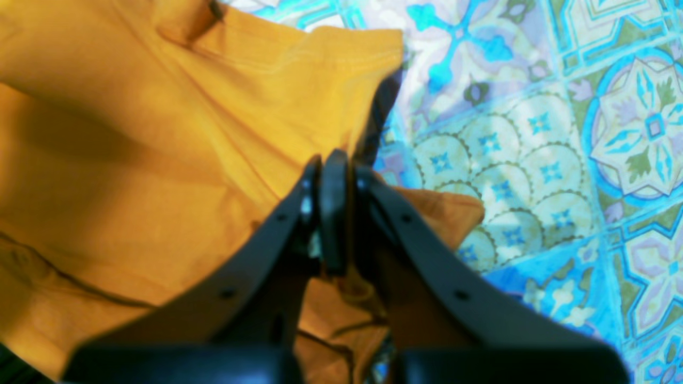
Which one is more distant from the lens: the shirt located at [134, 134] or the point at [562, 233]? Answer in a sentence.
Between the shirt located at [134, 134] and the point at [562, 233], the one lying at greater depth is the point at [562, 233].

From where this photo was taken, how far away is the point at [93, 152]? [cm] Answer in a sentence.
The z-distance from the camera to the point at [93, 152] is 15.0cm.

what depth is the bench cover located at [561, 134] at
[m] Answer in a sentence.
The bench cover located at [561, 134] lies at roughly 0.161m from the camera.

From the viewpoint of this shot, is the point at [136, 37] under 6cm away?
No.

